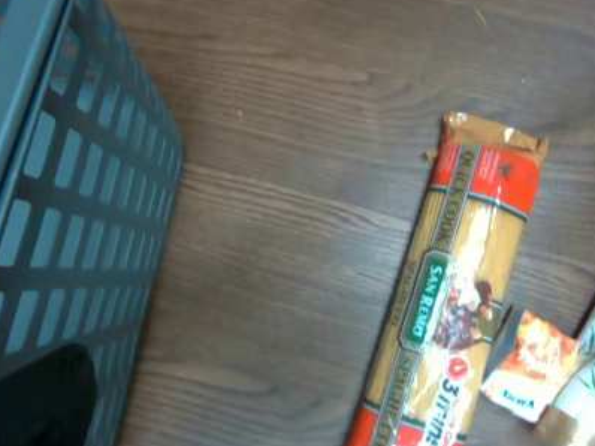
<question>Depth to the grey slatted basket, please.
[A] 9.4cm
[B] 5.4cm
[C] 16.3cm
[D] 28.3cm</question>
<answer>C</answer>
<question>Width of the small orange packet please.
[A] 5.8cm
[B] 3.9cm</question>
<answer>A</answer>
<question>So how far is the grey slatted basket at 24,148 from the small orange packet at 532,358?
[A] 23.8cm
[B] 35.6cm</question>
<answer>B</answer>
